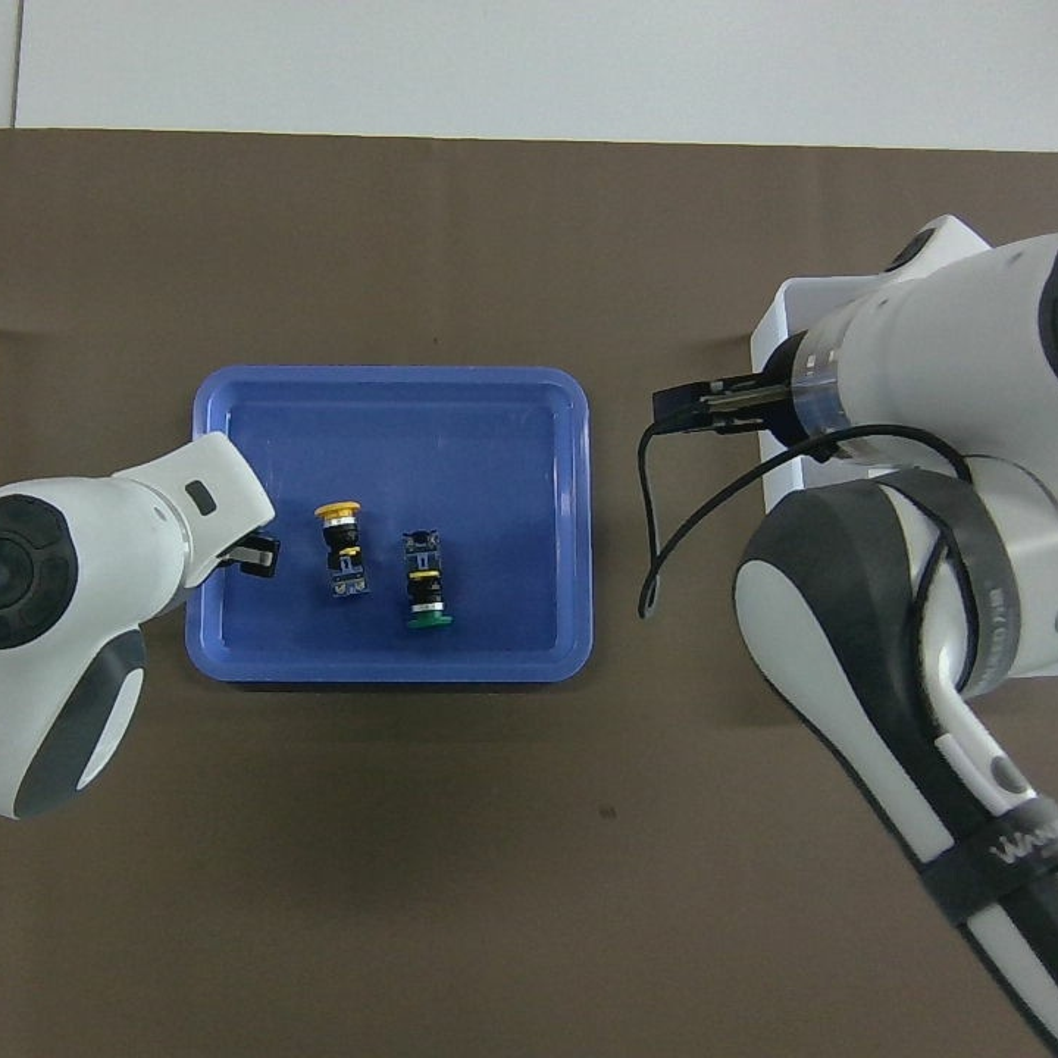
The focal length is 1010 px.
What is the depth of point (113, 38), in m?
0.940
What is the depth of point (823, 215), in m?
0.925
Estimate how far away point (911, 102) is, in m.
0.941
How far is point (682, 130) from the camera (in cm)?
93.7
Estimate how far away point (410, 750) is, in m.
0.853
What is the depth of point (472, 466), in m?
0.887
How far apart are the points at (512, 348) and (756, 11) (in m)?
0.416
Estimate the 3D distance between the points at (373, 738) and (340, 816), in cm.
7.0
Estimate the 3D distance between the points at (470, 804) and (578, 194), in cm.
55.5
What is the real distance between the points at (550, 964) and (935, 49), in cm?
90.5
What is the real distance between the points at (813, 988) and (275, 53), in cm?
94.9
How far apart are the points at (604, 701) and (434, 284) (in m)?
0.399
